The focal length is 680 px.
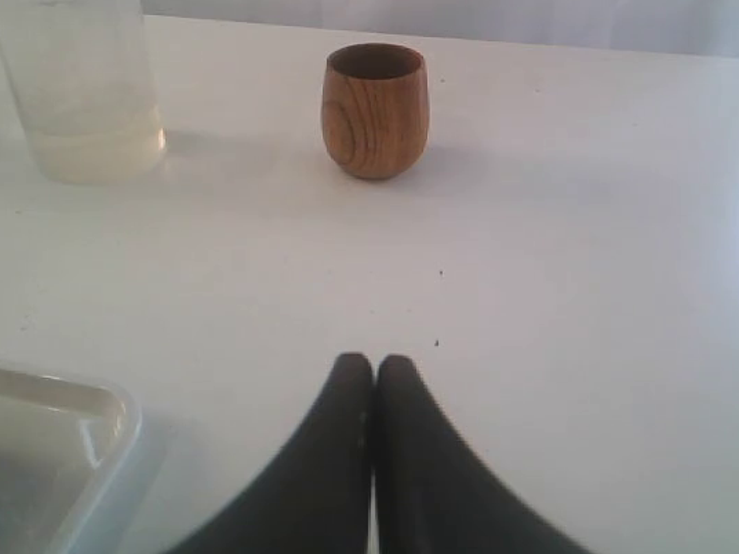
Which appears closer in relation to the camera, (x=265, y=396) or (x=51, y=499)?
(x=51, y=499)

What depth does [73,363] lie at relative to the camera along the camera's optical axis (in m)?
0.365

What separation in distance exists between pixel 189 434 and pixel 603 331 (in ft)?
0.733

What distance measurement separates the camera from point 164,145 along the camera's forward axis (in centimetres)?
55.3

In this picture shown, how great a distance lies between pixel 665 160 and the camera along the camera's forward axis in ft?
1.726

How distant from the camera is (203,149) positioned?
54.5 centimetres

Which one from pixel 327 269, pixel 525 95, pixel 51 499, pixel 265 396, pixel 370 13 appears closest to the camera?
pixel 51 499

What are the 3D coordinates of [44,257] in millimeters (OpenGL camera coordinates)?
(-207, 13, -435)

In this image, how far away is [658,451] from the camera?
0.315 meters

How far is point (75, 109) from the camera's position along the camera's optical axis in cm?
46.7

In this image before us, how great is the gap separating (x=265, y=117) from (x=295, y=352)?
290 mm

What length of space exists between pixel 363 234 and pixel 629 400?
0.194m

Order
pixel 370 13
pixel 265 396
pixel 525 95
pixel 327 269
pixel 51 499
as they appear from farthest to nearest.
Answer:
1. pixel 370 13
2. pixel 525 95
3. pixel 327 269
4. pixel 265 396
5. pixel 51 499

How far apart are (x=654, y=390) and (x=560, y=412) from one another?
0.052 metres

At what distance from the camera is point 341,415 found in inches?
3.79

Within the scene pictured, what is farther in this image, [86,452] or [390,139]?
[390,139]

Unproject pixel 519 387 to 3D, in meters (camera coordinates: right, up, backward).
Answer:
(0.075, -0.055, -0.344)

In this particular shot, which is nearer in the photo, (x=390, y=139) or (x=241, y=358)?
(x=241, y=358)

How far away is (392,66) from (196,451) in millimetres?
322

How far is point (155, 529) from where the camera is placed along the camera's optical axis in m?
0.291

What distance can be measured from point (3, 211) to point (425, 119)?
303 mm

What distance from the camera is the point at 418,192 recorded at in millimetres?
493

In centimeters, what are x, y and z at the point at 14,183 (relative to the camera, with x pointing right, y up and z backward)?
(-26.3, 6.9, -50.3)
